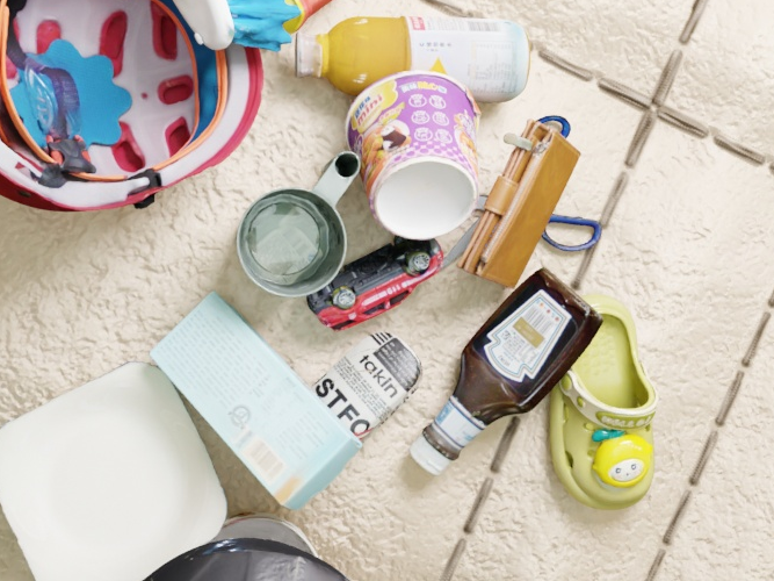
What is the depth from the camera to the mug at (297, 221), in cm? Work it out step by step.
Opposite edges: (354, 154), (257, 285)
True size across the line of sight ≈ 13.1 cm
Size in the image = √((354 − 257)² + (285 − 154)²) = 163 px
Focal length ≈ 1060 px
Depth = focal length × true size / size in the image = 1060 × 13.1 / 163 = 85.2 cm
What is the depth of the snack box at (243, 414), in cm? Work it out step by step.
Opposite edges: (178, 323), (330, 483)
True size across the line of sight ≈ 17.6 cm
Size in the image = √((330 − 178)² + (483 − 323)²) = 221 px
Depth = focal length × true size / size in the image = 1060 × 17.6 / 221 = 84.4 cm
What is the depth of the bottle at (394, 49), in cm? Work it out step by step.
Opposite edges: (294, 49), (529, 62)
True size across the line of sight ≈ 19.3 cm
Size in the image = √((529 − 294)² + (62 − 49)²) = 235 px
Depth = focal length × true size / size in the image = 1060 × 19.3 / 235 = 87.1 cm
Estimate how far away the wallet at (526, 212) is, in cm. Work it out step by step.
Opposite edges: (553, 116), (489, 280)
True size across the line of sight ≈ 14.3 cm
Size in the image = √((553 − 489)² + (280 − 116)²) = 176 px
Depth = focal length × true size / size in the image = 1060 × 14.3 / 176 = 86.1 cm
